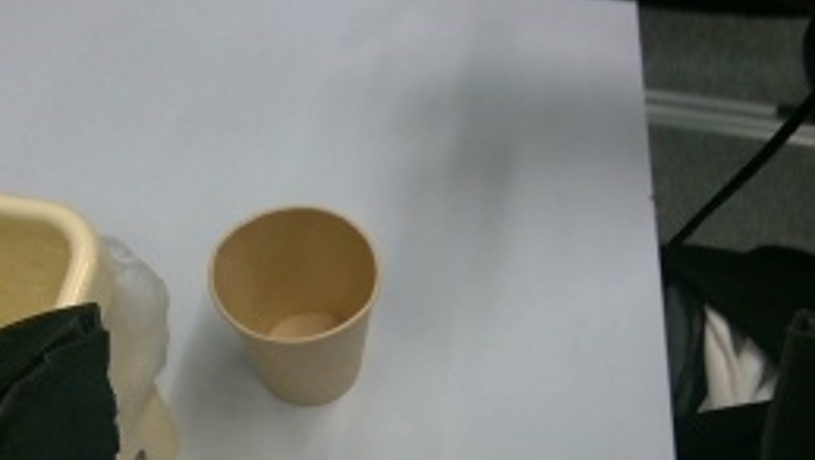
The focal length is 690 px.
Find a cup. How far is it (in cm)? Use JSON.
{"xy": [294, 304], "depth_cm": 36.9}
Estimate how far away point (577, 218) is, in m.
0.413
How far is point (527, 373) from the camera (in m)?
0.358
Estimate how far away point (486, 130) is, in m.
0.454
